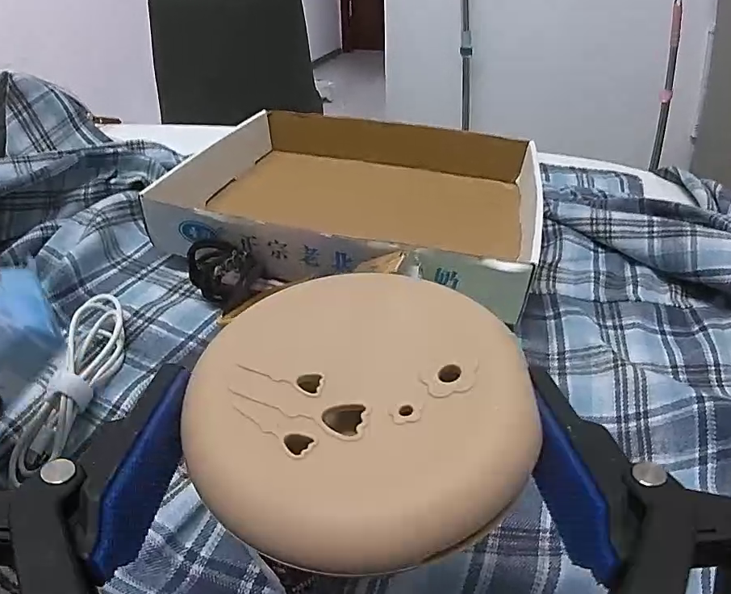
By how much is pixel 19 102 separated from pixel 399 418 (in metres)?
0.408

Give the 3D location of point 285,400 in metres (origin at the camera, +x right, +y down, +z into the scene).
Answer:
(-0.016, 0.022, 0.100)

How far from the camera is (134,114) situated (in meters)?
2.023

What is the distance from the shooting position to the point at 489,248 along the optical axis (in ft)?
1.059

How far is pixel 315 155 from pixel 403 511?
398 mm

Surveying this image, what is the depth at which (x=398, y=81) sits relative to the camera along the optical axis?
4.541ft

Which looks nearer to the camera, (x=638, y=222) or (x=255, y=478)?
(x=255, y=478)

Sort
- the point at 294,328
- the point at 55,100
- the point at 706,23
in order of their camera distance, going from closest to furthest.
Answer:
the point at 294,328 < the point at 55,100 < the point at 706,23

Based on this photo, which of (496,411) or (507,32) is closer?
(496,411)

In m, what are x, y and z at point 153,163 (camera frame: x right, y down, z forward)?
(-0.172, -0.105, 0.365)

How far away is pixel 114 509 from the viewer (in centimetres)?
7.0

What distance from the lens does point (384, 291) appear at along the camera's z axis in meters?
0.123

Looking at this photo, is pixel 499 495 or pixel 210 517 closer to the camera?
pixel 499 495

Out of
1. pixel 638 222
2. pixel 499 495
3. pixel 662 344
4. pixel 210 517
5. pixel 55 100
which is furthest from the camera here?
pixel 55 100

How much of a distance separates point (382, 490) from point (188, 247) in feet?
0.872

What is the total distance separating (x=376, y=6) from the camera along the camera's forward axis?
11.717 ft

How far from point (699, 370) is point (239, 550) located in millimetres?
251

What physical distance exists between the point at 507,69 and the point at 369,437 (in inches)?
54.62

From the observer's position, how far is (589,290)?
29.3cm

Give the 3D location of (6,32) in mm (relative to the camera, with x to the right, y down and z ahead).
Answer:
(-1283, -898, 1226)

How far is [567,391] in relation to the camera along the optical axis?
23.2cm

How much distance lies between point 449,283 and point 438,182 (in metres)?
0.163

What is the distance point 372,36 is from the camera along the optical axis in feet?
12.326
